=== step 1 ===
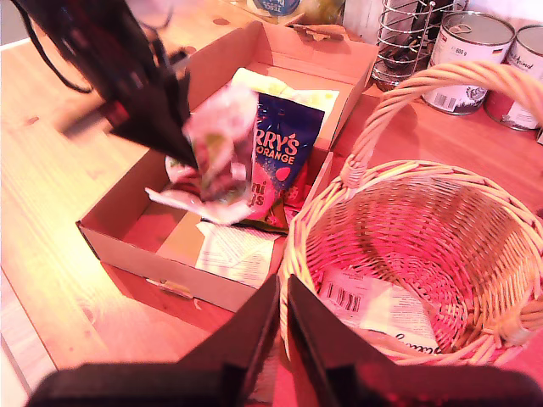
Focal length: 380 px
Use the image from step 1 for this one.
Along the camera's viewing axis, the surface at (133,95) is 30.8 cm out.
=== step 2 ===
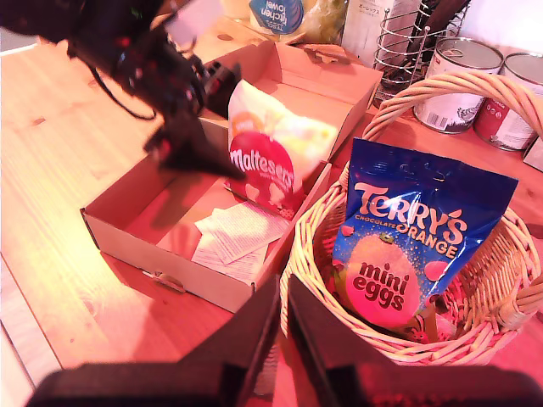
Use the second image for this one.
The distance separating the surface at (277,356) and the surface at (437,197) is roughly 20.2 cm.
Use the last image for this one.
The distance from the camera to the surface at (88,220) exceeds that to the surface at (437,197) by 9.9 cm.
